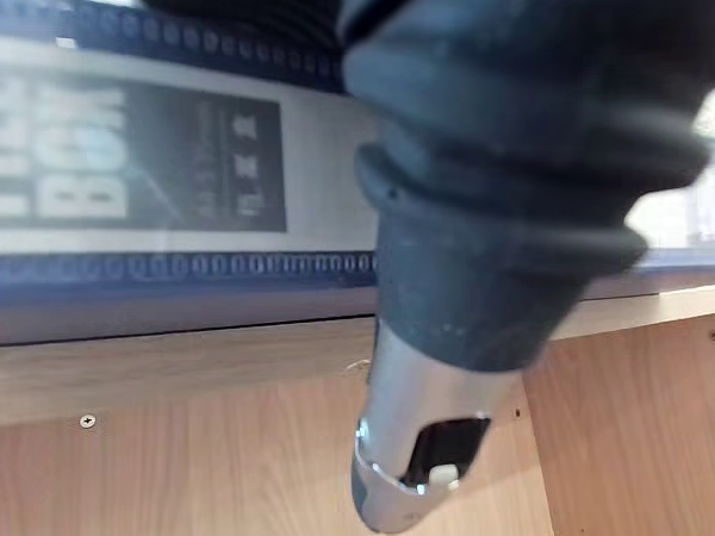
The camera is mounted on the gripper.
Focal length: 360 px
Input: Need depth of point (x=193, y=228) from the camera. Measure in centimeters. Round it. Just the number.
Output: 7
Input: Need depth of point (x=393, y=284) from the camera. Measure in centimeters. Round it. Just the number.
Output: 7
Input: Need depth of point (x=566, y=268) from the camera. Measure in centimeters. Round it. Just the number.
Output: 5
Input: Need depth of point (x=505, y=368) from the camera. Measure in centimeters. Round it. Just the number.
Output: 7
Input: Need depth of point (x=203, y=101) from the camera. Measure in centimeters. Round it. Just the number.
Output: 7
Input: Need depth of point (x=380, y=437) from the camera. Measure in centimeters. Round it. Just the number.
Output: 9
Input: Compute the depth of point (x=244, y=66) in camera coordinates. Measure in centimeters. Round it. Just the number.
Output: 7
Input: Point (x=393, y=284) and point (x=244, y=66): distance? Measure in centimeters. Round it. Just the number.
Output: 5
